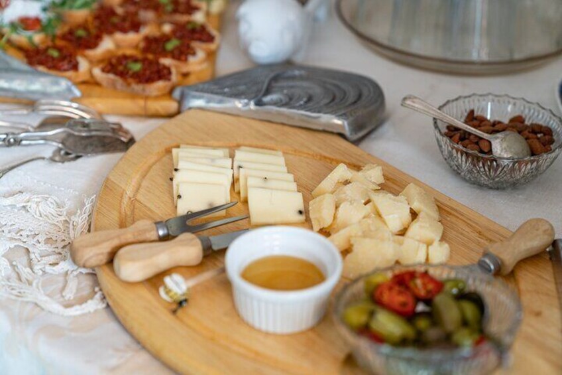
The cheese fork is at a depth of 74.1 cm.
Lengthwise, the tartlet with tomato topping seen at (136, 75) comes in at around 8.3 cm.
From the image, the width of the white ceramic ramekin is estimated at 7.4 cm.
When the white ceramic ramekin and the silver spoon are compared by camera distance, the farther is the silver spoon.
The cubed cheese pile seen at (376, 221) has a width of 11.2 cm.
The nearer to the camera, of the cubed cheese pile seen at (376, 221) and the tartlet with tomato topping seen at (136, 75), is the cubed cheese pile.
